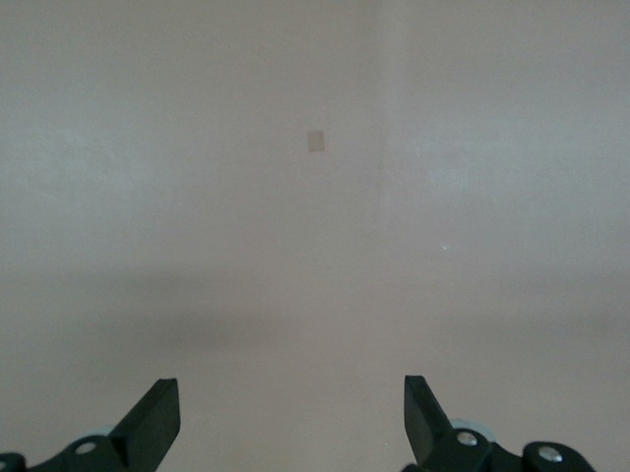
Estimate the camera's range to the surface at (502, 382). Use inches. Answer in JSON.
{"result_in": 23.0}
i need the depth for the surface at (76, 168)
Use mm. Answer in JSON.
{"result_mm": 546}
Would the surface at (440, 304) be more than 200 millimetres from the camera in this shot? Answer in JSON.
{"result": true}
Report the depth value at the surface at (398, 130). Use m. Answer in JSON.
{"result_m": 0.546}
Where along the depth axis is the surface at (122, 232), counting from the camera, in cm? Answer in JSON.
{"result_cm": 55.6}
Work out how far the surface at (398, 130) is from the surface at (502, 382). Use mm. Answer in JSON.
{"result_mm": 415}
